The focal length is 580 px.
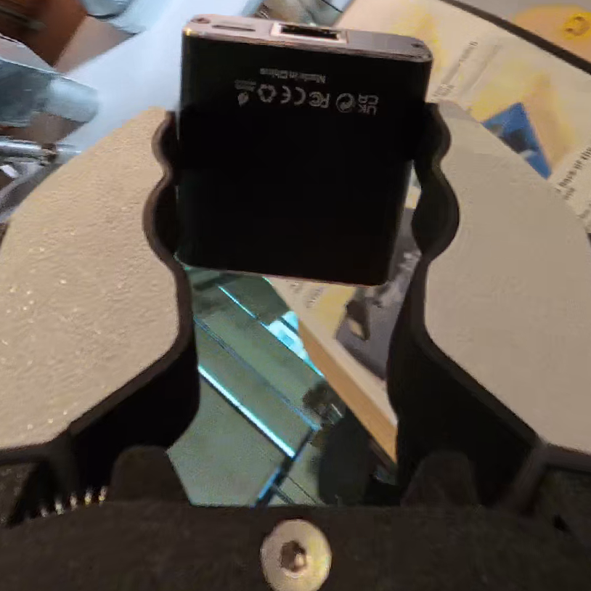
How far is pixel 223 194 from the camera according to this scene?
130 mm

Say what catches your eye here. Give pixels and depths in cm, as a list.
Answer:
- small black switch (297, 152): 12.3 cm

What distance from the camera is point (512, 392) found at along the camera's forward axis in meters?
0.072

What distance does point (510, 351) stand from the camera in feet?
0.248

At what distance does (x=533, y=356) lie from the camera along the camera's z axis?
7.5 cm

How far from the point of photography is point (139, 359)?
0.244ft

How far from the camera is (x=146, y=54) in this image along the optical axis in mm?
2897

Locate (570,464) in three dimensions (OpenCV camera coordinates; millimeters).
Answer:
(29, 16, 67)

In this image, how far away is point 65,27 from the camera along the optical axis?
301.3cm

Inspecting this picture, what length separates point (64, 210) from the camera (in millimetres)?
93
